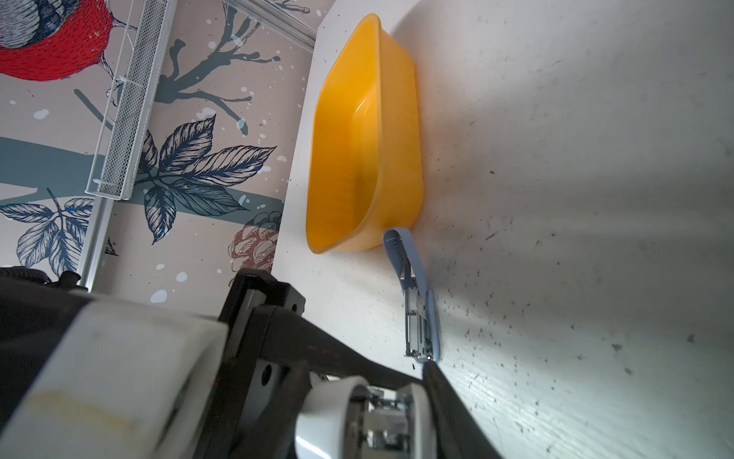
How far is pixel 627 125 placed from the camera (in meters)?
0.14

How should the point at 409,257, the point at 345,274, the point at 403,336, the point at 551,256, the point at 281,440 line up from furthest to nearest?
1. the point at 345,274
2. the point at 403,336
3. the point at 409,257
4. the point at 551,256
5. the point at 281,440

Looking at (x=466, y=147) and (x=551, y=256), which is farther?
(x=466, y=147)

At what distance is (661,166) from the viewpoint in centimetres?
12.5

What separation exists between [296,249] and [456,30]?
1.446 ft

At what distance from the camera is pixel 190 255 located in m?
0.66

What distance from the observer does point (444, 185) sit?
23.7cm

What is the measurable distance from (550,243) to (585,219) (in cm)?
2.1

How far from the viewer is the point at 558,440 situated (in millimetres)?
140

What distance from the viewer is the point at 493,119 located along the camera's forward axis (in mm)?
207

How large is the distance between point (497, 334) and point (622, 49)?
17.5 cm

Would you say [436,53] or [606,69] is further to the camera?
[436,53]

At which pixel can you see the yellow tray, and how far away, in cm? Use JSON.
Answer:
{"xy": [349, 159], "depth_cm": 39.2}

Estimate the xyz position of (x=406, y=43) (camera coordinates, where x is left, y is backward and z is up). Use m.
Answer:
(-0.052, -0.334, 0.221)

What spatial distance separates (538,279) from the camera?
6.35 inches

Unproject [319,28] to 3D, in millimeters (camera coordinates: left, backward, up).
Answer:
(130, -716, 511)

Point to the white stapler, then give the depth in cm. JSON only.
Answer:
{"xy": [354, 417], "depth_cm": 8.3}

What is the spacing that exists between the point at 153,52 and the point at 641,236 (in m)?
0.82

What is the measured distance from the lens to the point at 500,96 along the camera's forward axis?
0.673 ft
